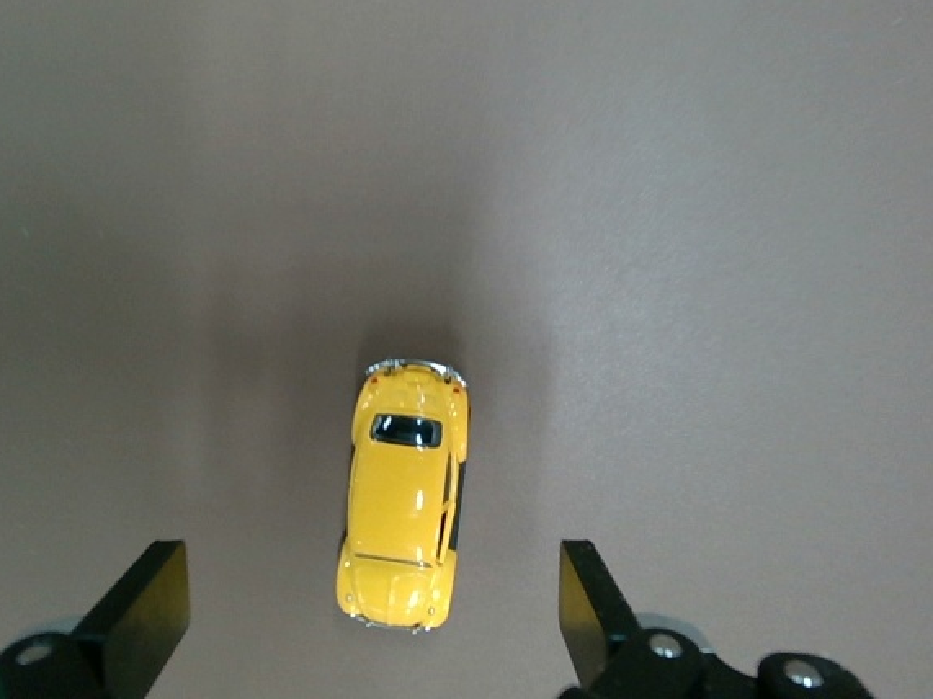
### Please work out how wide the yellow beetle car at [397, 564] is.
Best guess: 4.1 cm.

